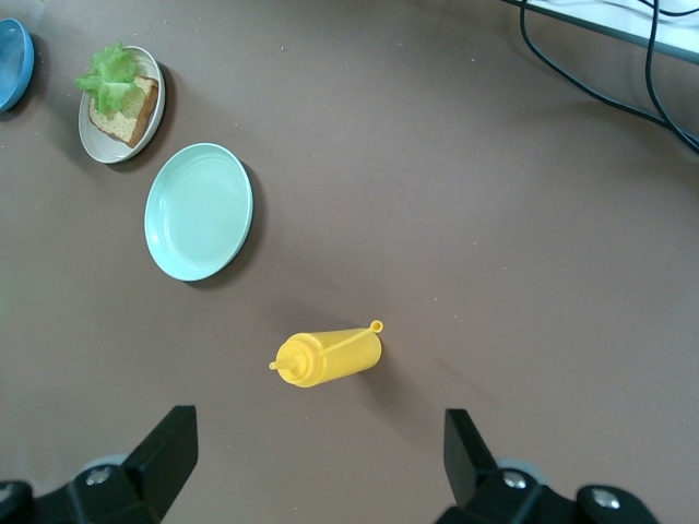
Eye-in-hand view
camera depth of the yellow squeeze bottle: 35.6 cm
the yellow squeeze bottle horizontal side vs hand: Left
